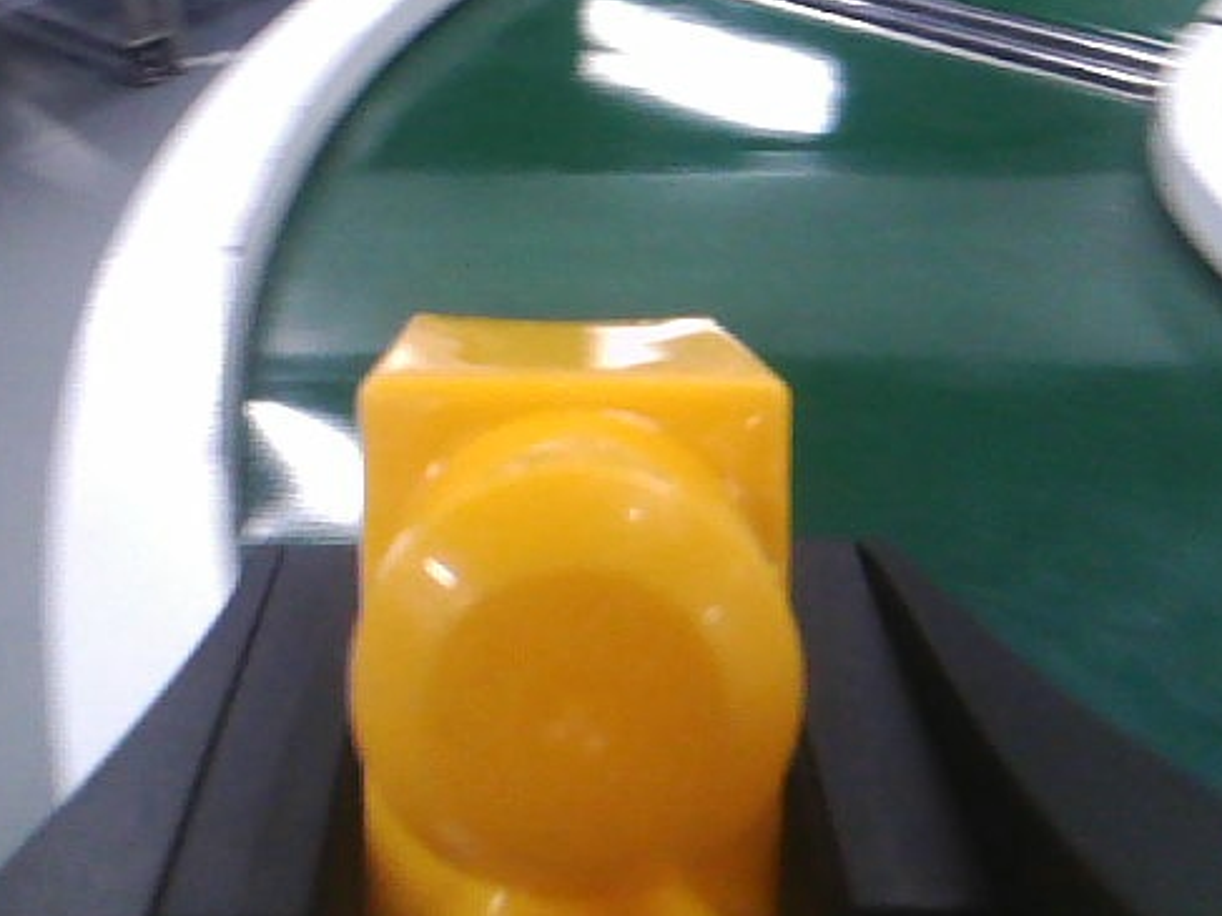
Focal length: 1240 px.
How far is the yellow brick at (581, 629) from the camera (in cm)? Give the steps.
Real span ≈ 3.0 cm
Edge pixels: (355, 629), (799, 629)
Apparent span = 799 − 355 = 444 px
Distance = focal length × real span / apparent span = 1240 × 3.0 / 444 = 8.4 cm
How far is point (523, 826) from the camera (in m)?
0.08
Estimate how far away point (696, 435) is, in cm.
9.5
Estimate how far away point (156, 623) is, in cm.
41.6
